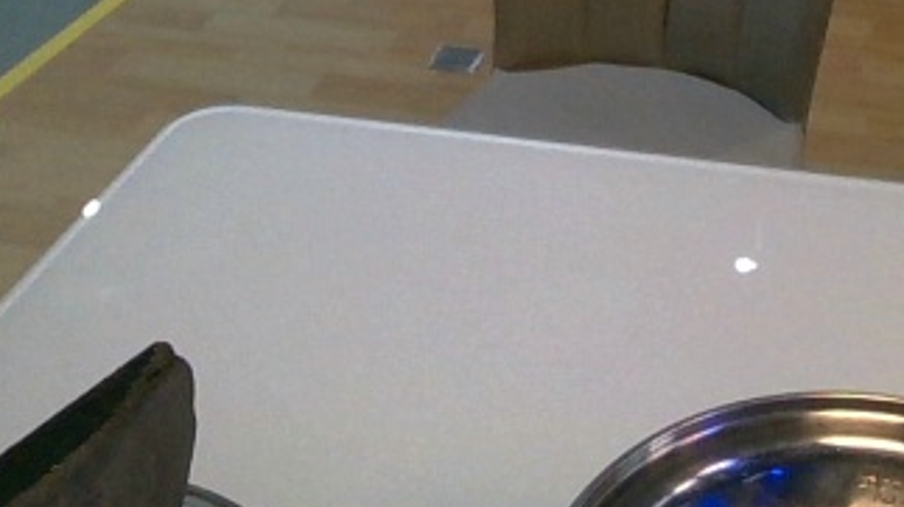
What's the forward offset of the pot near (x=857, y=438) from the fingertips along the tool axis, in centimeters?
21.0 centimeters

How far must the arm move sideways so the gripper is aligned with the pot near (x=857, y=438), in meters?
right 0.099 meters

